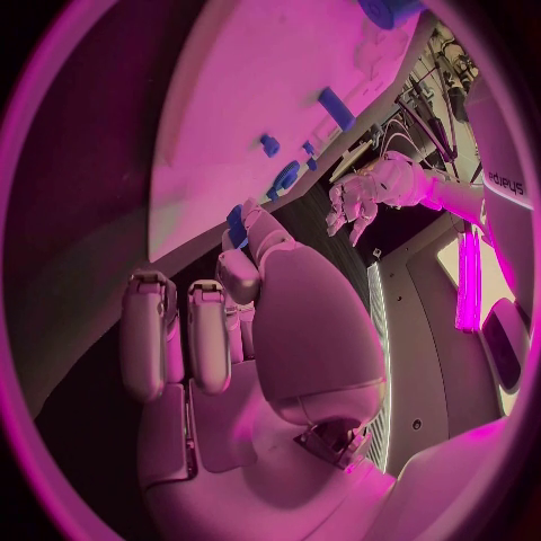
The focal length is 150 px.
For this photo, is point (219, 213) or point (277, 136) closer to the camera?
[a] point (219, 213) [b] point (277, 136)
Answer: [b]
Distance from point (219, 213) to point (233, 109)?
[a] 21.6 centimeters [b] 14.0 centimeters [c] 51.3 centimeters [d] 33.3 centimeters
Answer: [b]
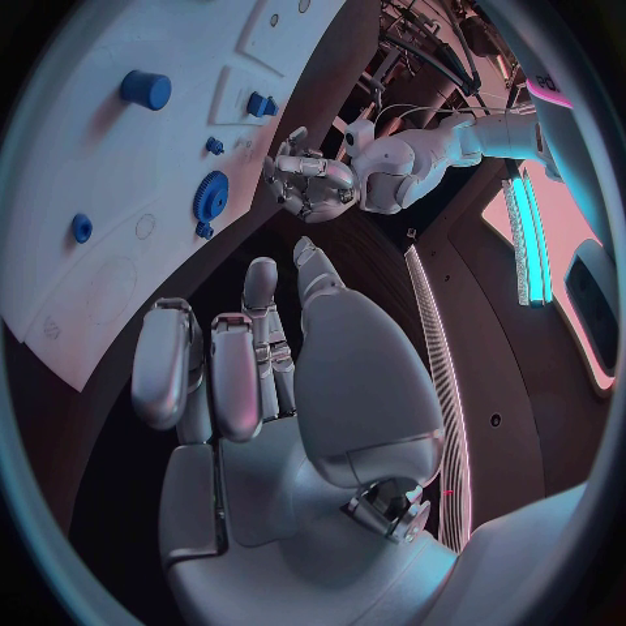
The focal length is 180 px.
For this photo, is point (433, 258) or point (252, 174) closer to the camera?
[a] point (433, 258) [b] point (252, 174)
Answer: [b]
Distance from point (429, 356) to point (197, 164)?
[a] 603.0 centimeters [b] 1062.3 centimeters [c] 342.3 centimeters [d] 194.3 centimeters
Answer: [d]
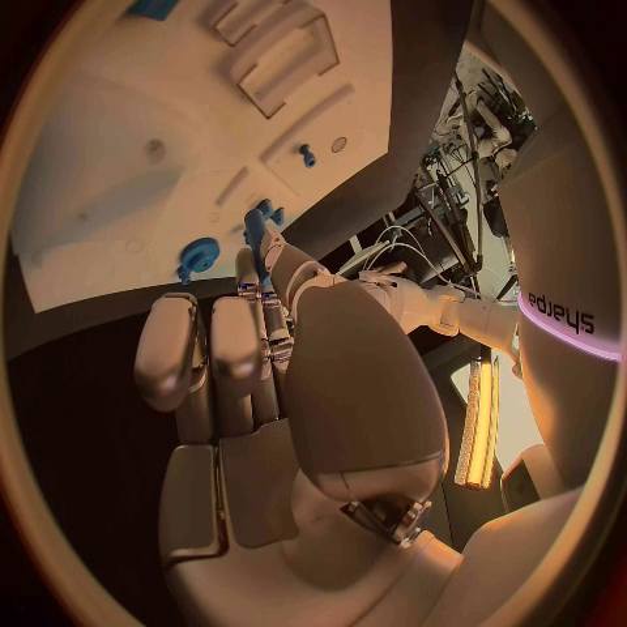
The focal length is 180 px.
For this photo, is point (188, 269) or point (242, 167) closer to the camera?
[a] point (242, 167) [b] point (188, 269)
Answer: [a]
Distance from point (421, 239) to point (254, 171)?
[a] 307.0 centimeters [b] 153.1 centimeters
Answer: [b]
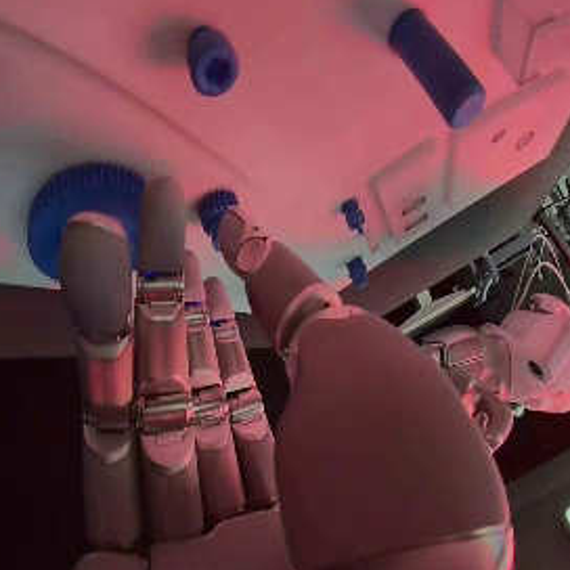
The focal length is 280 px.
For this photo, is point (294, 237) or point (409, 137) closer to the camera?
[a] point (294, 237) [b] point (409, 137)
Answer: [b]
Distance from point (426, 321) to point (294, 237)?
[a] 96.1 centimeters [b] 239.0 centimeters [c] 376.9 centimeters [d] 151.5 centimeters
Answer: [d]
